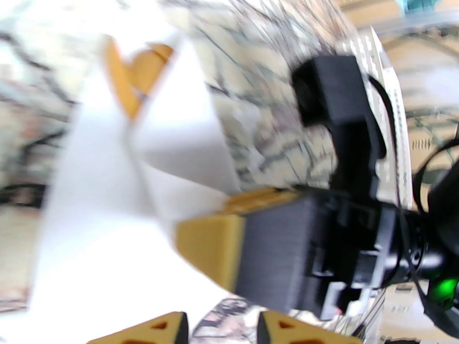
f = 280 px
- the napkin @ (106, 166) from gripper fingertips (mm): 98
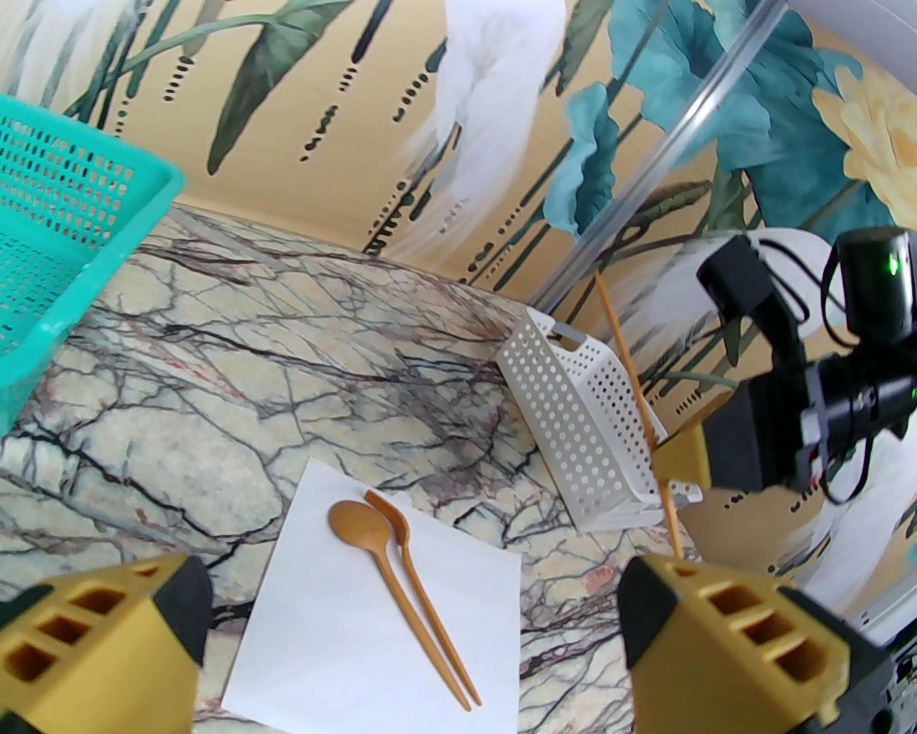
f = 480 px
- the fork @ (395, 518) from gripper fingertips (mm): 248
